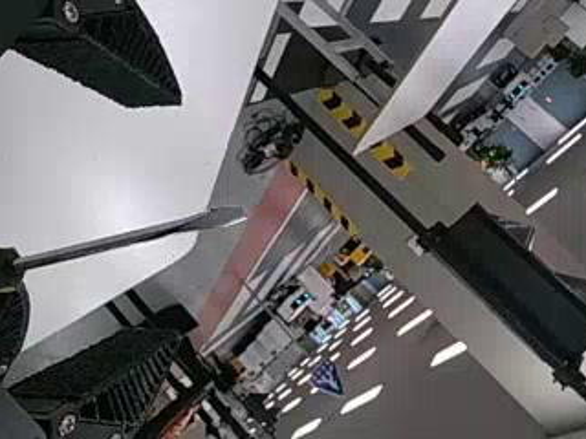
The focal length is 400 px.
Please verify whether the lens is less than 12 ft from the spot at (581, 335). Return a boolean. true
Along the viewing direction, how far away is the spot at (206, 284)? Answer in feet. 14.9 ft
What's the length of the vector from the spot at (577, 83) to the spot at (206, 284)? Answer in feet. 42.2 ft
